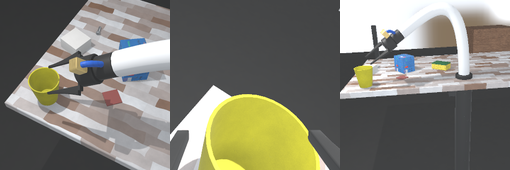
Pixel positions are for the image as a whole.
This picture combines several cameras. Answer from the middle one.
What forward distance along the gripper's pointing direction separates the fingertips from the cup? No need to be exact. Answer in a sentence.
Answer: Ignoring sideways offset, the cup is ahead of the fingertips along the tool axis by 10 cm.
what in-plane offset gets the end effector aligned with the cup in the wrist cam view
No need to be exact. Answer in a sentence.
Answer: To aim the arm at the cup, jog it 2 cm right and 6 cm down.
